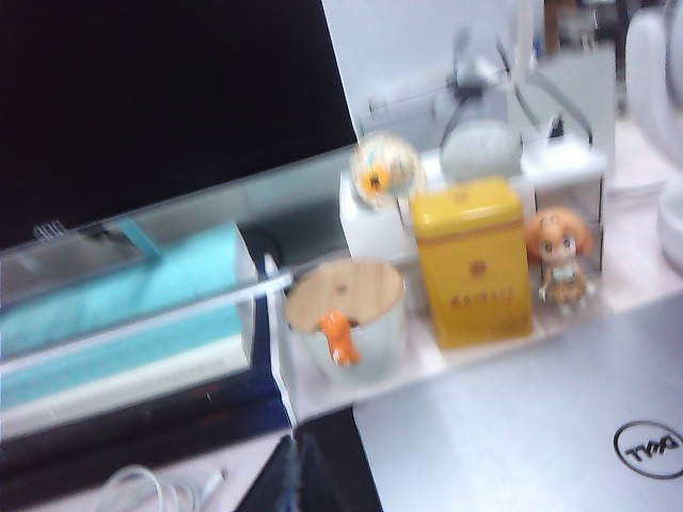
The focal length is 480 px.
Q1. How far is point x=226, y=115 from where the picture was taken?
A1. That's 39.5 cm.

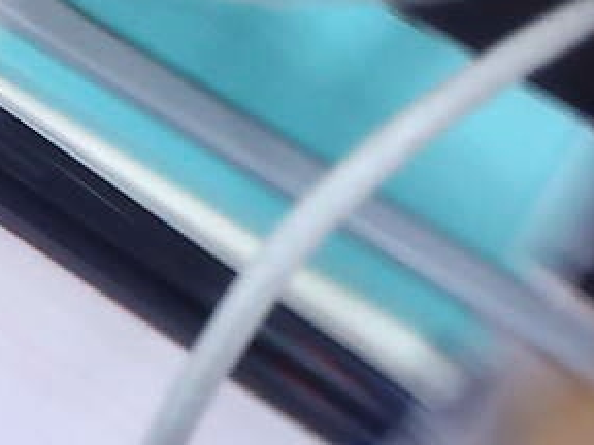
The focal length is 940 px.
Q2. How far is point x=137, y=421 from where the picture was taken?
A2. That's 44.3 cm.

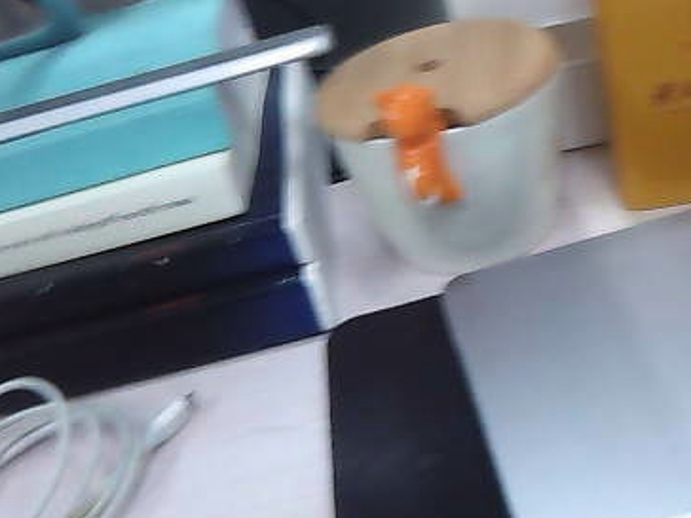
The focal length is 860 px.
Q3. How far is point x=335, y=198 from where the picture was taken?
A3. That's 46.5 cm.

